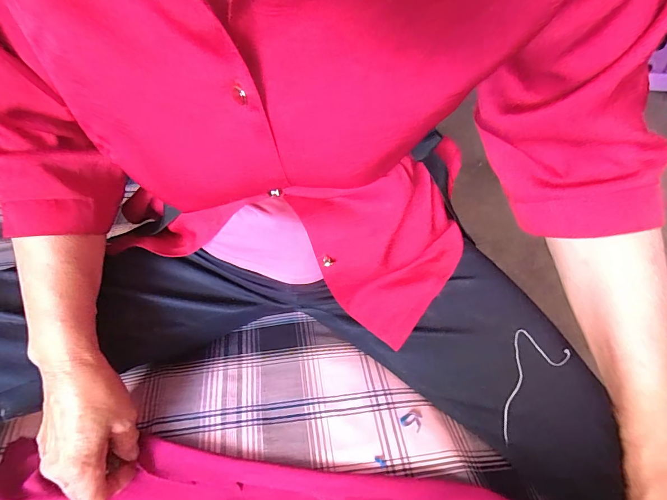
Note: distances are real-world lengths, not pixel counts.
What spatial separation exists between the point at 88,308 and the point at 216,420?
172 mm

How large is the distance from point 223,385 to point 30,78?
329 millimetres

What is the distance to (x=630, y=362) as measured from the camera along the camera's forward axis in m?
0.257

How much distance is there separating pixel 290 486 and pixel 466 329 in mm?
228

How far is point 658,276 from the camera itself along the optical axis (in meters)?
0.264

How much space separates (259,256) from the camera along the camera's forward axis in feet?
1.138

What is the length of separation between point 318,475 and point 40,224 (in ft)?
1.107

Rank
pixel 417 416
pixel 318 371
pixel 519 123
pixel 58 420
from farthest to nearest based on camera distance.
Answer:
pixel 318 371 → pixel 417 416 → pixel 58 420 → pixel 519 123

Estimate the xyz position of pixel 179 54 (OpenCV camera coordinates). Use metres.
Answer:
(-0.084, -0.107, 0.194)

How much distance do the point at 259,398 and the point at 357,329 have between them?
0.132 metres

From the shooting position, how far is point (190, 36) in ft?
0.609

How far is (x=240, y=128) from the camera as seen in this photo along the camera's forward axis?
8.53 inches

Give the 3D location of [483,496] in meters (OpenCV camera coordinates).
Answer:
(0.134, 0.221, 0.318)

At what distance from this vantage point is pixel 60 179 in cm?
30.2

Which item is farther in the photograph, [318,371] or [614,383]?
[318,371]

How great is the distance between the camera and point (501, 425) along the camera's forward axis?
345mm

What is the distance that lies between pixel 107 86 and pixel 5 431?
38.8 centimetres

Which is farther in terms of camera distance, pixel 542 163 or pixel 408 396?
pixel 408 396

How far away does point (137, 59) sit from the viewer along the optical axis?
0.646 ft

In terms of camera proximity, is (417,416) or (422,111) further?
(417,416)

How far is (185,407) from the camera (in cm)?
39.1

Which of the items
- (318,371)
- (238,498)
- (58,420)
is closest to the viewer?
(58,420)

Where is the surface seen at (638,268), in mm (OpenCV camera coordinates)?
(229, 14, 267)
